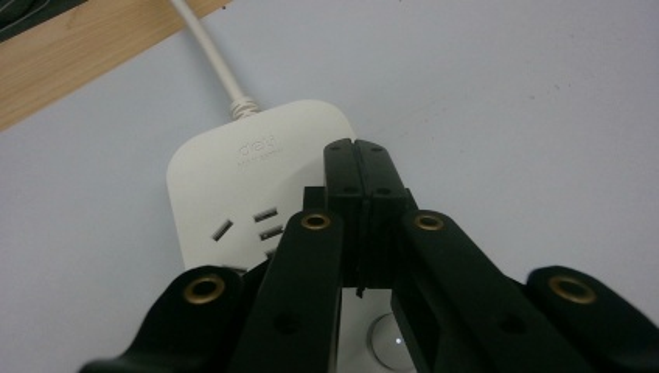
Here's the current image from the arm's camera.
(1) Give the pixel coordinates of a socket.
Solution: (266,226)
(2) the surface at (204,352) or the surface at (190,42) nearer to camera
Solution: The nearer one is the surface at (204,352).
(3) Is the surface at (22,235) nearer the camera than the surface at (317,170), or is it the reverse?
Solution: The surface at (317,170) is in front.
